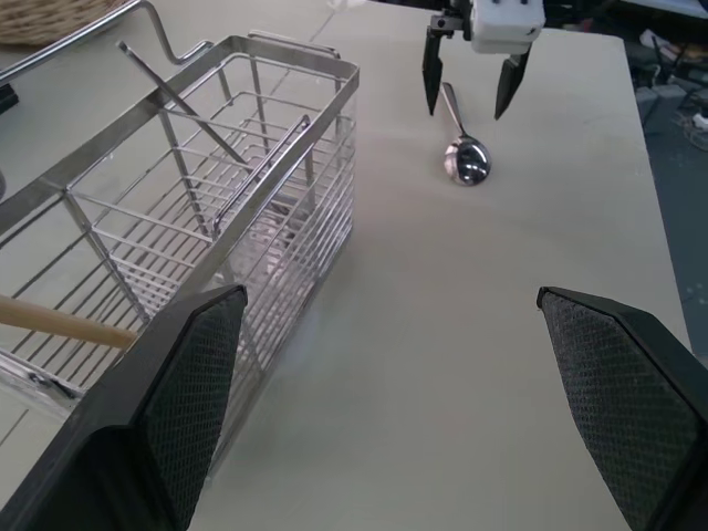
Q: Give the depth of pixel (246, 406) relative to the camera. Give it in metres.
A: Roughly 0.251m from the viewpoint.
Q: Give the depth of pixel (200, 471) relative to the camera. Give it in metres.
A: Roughly 0.074m from the viewpoint.
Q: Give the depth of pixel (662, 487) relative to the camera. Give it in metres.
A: Roughly 0.062m from the viewpoint.
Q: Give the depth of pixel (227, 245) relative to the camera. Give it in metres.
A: Roughly 0.161m from the viewpoint.
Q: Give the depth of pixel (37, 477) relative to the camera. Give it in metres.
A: Roughly 0.052m from the viewpoint.
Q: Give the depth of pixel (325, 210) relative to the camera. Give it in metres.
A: Roughly 0.255m from the viewpoint.
